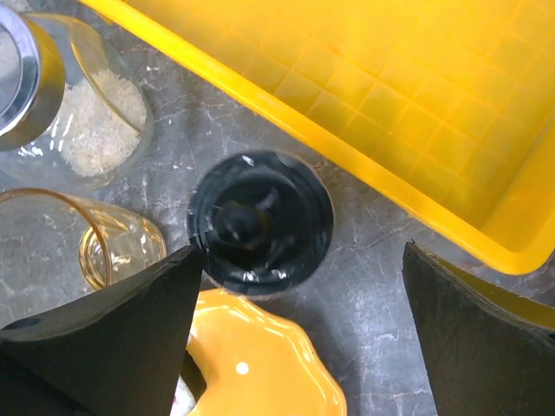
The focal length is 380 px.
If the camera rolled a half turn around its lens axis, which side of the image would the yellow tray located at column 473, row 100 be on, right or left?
left

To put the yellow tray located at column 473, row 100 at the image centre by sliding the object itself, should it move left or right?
left

